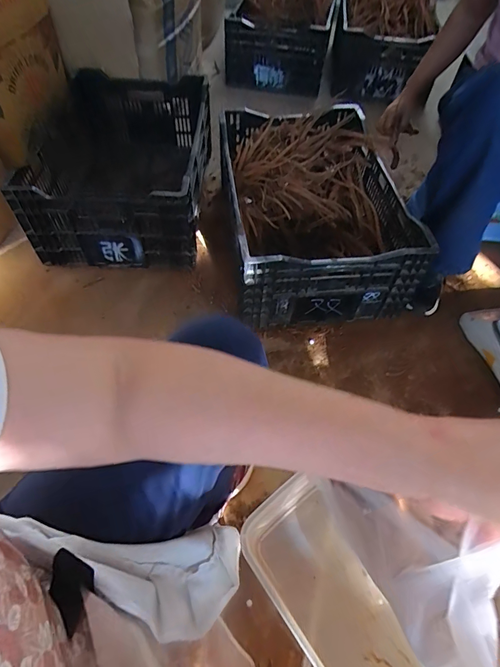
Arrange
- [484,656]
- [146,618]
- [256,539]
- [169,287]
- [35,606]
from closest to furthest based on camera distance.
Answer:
[484,656] < [35,606] < [146,618] < [256,539] < [169,287]

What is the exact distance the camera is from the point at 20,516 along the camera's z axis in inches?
13.23

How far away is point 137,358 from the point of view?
25.6 centimetres

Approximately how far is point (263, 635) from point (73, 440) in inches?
21.87

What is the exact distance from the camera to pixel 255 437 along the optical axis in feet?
0.706

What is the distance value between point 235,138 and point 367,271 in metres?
0.554

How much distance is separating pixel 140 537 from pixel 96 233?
2.475ft

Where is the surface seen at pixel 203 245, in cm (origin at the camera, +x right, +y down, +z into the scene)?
(-13.4, -25.1, 109.0)

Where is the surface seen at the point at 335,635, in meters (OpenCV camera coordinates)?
(0.112, 0.393, 0.497)

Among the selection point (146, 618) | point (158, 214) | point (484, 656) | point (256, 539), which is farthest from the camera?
point (158, 214)

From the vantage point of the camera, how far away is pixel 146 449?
251 mm

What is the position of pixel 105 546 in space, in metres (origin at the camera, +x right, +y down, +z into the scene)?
(-0.130, 0.192, 0.343)

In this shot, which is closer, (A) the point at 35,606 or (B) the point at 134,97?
(A) the point at 35,606

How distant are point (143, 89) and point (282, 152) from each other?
0.504 m

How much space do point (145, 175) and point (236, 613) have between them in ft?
4.014

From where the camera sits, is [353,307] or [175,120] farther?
[175,120]

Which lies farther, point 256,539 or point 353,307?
point 353,307

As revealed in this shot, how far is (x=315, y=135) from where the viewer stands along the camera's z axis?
1.023 meters

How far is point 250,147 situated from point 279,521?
86.2cm

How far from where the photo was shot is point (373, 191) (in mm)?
968

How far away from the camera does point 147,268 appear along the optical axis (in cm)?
100.4

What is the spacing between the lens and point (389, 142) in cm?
106.5

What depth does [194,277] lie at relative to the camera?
1006mm
